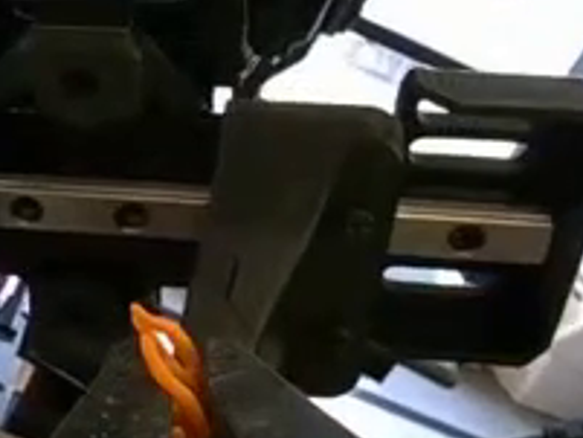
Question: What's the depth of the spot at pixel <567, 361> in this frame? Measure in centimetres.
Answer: Approx. 343 centimetres

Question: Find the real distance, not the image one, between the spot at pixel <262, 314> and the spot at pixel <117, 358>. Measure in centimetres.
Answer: Approx. 6 centimetres

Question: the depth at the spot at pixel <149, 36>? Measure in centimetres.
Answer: Approx. 18 centimetres

